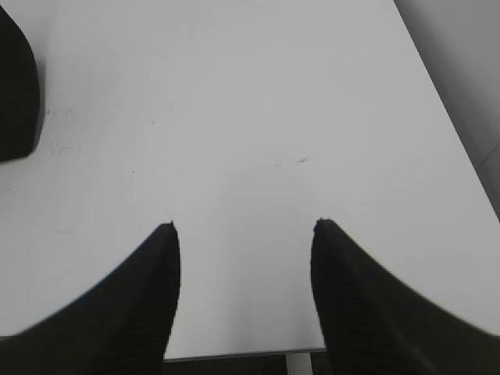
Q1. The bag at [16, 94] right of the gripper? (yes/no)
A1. no

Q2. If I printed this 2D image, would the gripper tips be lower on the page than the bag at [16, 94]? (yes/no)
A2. yes

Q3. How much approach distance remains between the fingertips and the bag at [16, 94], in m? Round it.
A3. 0.27

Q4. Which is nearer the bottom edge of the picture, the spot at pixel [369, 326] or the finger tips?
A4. the spot at pixel [369, 326]

